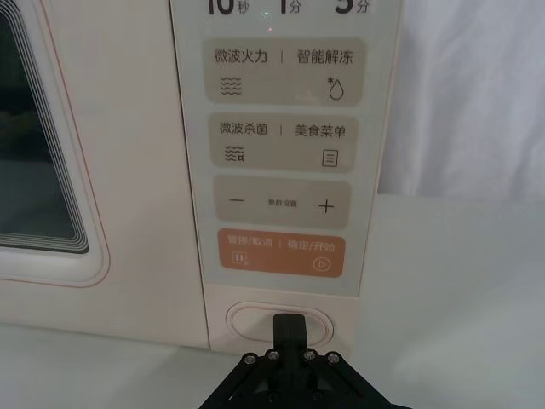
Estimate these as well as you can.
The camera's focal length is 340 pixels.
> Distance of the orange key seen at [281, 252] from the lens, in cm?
15.8
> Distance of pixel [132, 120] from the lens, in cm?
13.9
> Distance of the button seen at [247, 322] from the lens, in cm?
18.3
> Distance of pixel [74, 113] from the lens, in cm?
14.3
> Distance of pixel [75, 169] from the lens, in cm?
15.7
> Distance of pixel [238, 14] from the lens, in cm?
11.5
